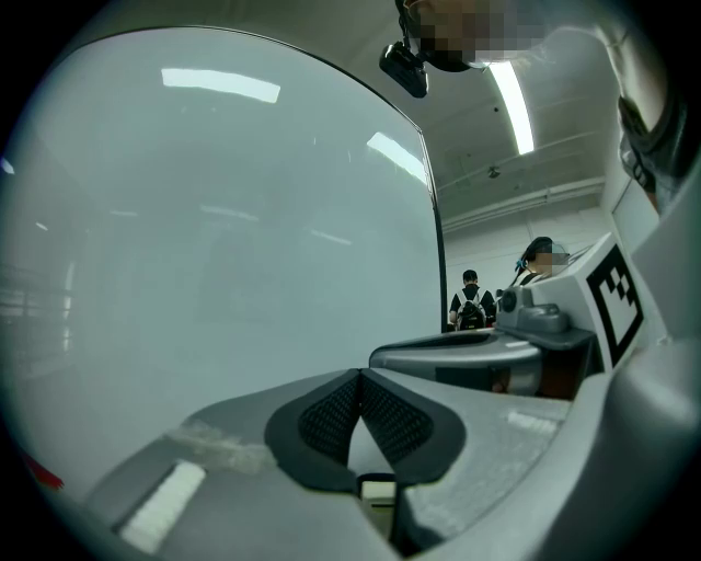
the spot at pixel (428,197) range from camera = 10.7 inches
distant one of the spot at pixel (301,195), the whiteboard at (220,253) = the spot at pixel (301,195)
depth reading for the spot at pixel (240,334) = 4.4 inches
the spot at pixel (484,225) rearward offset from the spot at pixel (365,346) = 88.3 inches
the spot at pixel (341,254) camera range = 6.5 inches
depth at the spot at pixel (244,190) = 4.6 inches
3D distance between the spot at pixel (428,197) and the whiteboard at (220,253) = 12.7 inches
